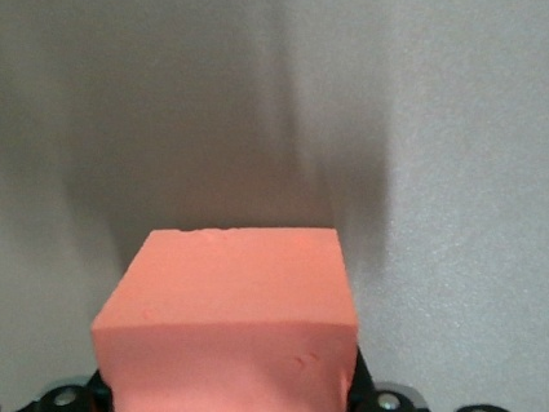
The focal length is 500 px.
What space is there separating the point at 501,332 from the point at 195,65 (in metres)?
0.138

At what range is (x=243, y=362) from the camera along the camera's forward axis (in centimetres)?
11.3

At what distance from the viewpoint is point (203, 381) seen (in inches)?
4.51

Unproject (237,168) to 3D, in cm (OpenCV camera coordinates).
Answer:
(-1.3, -1.3, 16.7)

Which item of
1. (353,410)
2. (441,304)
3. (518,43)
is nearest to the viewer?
(353,410)

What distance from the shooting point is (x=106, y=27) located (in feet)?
0.516

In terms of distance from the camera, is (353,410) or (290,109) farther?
(290,109)

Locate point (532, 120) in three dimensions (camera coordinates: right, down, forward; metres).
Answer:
(0.080, -0.027, 0.154)

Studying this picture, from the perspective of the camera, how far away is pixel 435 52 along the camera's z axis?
151 millimetres

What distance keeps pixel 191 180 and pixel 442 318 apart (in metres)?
0.099

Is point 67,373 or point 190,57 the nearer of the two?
point 190,57

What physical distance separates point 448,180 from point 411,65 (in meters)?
0.039

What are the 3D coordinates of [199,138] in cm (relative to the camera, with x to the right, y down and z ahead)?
(-2.5, -2.2, 16.5)

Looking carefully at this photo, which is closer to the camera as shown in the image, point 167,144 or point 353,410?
point 353,410

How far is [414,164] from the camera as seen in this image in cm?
16.1

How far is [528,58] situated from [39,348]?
20.0cm

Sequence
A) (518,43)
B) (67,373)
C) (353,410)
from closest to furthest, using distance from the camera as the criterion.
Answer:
(353,410), (518,43), (67,373)

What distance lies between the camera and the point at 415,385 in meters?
0.184

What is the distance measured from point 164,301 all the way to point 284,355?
31 millimetres

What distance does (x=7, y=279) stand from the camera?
0.186 meters

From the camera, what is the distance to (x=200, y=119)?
16.3cm

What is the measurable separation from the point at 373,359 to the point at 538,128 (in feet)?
0.315

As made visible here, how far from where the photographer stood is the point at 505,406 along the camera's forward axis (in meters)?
0.182
